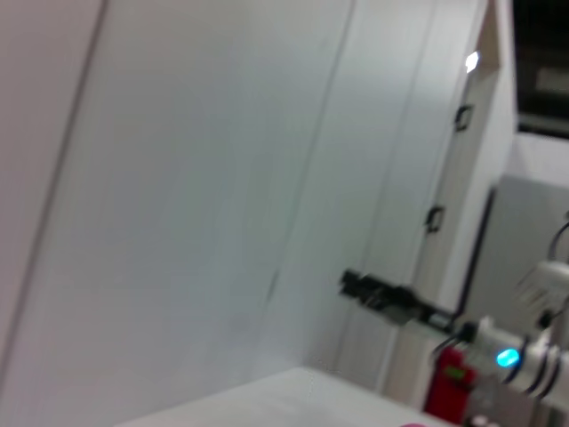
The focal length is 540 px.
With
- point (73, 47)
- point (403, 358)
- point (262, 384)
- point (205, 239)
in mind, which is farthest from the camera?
point (403, 358)

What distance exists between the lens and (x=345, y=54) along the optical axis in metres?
0.69

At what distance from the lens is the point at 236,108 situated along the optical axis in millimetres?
509

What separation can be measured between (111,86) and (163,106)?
5.5 centimetres

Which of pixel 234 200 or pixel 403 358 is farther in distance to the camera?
pixel 403 358

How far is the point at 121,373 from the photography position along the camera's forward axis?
1.507 feet

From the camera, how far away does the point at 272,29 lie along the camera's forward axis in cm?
52.9

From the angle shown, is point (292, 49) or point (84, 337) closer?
point (84, 337)

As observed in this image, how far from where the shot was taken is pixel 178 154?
1.481 feet

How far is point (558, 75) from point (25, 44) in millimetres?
2702

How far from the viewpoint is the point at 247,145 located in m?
0.54

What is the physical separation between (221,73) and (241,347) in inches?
12.95

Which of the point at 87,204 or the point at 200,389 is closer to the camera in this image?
the point at 87,204

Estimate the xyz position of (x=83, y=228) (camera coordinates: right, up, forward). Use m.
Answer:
(-0.137, -0.009, 0.382)

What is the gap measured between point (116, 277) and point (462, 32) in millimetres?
1038

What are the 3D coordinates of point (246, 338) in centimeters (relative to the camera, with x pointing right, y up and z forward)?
(-3.8, -14.7, 65.1)

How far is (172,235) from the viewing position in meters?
0.47

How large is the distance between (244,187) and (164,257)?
0.13 meters

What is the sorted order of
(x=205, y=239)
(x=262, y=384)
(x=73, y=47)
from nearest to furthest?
(x=73, y=47) → (x=205, y=239) → (x=262, y=384)

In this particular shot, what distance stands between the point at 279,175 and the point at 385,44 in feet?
1.04

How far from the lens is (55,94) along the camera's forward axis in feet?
1.10

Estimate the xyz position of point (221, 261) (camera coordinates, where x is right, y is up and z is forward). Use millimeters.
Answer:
(-58, -48, 557)

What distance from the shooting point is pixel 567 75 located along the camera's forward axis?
2.52 metres
